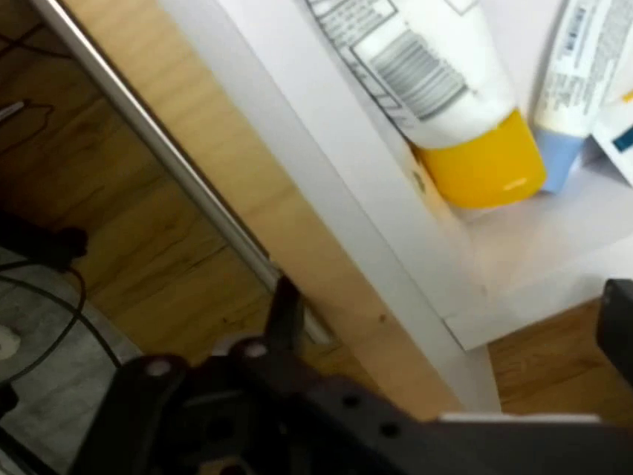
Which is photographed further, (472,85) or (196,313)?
(196,313)

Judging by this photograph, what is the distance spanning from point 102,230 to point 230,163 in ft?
3.490

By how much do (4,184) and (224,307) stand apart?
0.480 meters

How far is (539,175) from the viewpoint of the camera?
169 millimetres

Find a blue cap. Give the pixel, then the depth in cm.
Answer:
(559, 156), 17.7 cm

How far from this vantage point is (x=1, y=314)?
125.4cm

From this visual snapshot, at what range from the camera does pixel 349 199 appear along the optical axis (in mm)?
140

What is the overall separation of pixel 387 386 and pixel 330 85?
8.9cm

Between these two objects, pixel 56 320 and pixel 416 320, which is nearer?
pixel 416 320

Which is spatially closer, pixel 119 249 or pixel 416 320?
pixel 416 320

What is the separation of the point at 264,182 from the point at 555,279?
89mm

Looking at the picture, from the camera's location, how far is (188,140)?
5.28 inches

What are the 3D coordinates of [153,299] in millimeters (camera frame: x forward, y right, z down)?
(1190, -344, 133)

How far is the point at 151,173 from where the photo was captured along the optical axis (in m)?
1.045

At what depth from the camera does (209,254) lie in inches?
44.09

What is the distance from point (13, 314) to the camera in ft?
4.103

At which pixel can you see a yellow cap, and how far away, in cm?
(484, 164), 16.5 cm

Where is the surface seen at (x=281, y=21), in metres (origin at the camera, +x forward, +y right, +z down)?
(0.124, -0.008, -0.049)

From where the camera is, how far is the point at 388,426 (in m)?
0.086
